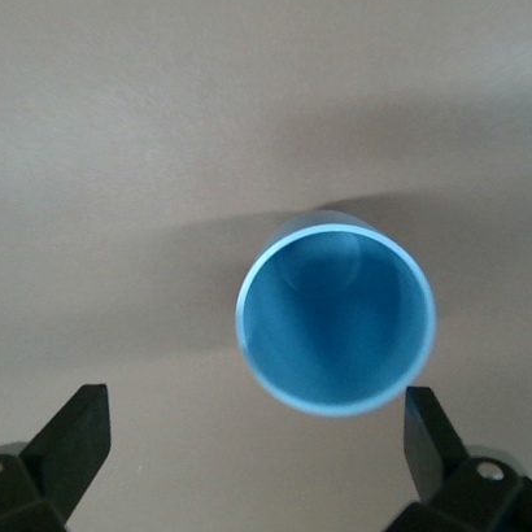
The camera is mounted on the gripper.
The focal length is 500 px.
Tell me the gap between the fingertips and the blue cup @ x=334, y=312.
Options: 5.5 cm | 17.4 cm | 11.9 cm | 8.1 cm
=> 11.9 cm
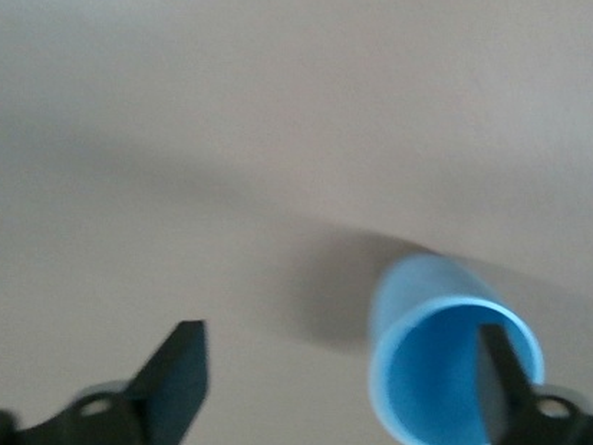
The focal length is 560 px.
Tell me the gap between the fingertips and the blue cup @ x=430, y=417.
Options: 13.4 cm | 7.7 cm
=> 13.4 cm
